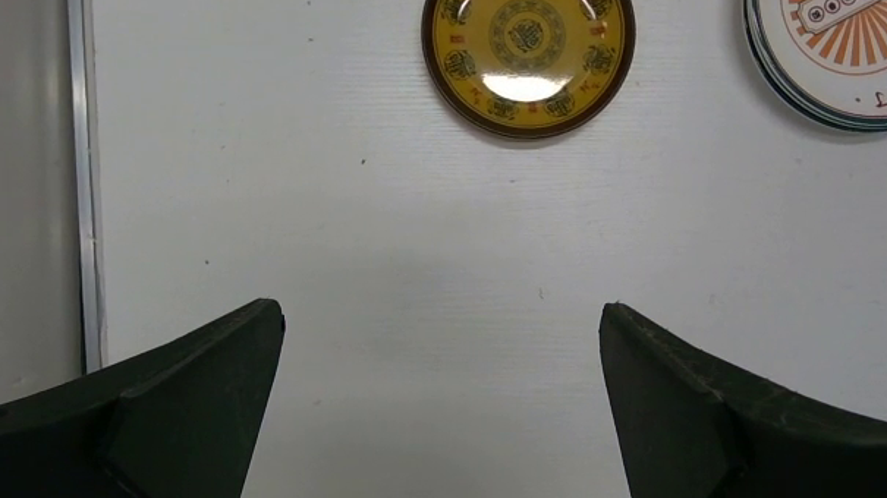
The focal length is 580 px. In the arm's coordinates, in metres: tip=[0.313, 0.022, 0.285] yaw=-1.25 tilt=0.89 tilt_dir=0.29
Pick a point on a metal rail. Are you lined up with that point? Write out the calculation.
Metal rail: pixel (81, 128)
Spot straight below the gripper: (441, 276)
Gap right in the image: about -0.267 m
Gap up in the image: about 0.110 m
Image right, in the arm's axes = (cos(yaw), sin(yaw)) = (cos(-1.25), sin(-1.25)) = (0.315, -0.949)
Image up, in the arm's axes = (-sin(yaw), cos(yaw)) = (0.949, 0.315)
Move = gap right * image right + gap up * image up = -0.267 * (0.315, -0.949) + 0.110 * (0.949, 0.315) = (0.020, 0.288) m
Goal = tip + move = (0.313, 0.022) + (0.020, 0.288) = (0.333, 0.310) m
Distance to move = sqrt(0.020^2 + 0.288^2) = 0.289 m
Lined up (within 0.02 m)? 0.289 >= 0.02, so no
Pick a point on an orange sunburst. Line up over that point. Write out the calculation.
Orange sunburst: pixel (856, 3)
Spot straight below the gripper: (441, 276)
Gap right in the image: about 0.296 m
Gap up in the image: about 0.194 m
Image right, in the arm's axes = (cos(yaw), sin(yaw)) = (cos(-1.25), sin(-1.25)) = (0.315, -0.949)
Image up, in the arm's axes = (-sin(yaw), cos(yaw)) = (0.949, 0.315)
Move = gap right * image right + gap up * image up = 0.296 * (0.315, -0.949) + 0.194 * (0.949, 0.315) = (0.277, -0.220) m
Goal = tip + move = (0.313, 0.022) + (0.277, -0.220) = (0.590, -0.198) m
Distance to move = sqrt(0.277^2 + (-0.220)^2) = 0.354 m
Lined up already (within 0.02 m)? 0.354 >= 0.02, so no
